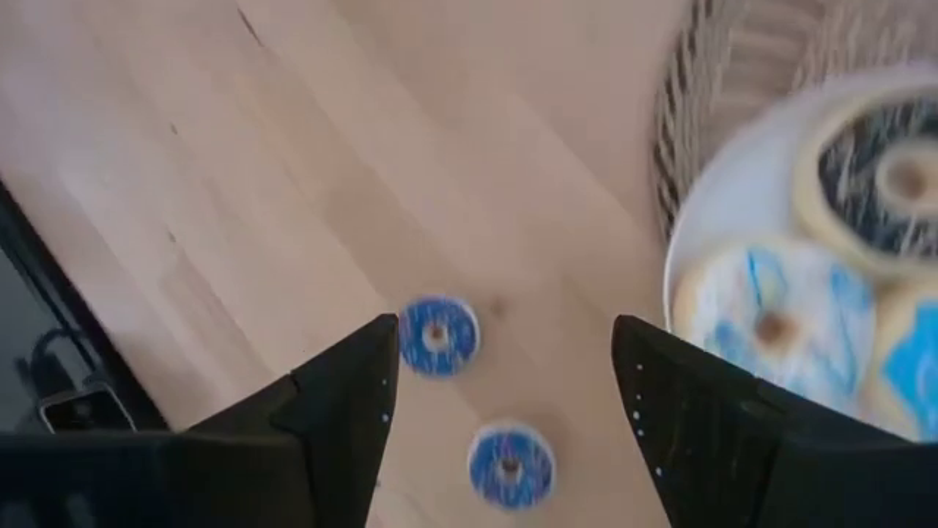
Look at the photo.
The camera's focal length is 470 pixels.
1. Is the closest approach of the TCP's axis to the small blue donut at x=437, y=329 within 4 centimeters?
No
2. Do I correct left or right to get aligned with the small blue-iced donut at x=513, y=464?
Right
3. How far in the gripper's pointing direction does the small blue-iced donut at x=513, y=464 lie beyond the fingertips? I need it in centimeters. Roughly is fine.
11 centimeters
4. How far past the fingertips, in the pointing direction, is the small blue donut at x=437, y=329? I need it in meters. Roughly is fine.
0.14 meters
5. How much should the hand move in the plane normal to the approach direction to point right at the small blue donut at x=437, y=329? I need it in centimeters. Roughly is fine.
Left by 3 centimeters, then down by 7 centimeters
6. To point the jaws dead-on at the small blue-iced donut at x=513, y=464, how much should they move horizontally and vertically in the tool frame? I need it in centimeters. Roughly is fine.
Right by 1 centimeter, down by 14 centimeters
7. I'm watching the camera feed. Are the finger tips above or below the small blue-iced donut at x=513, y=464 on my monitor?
Above
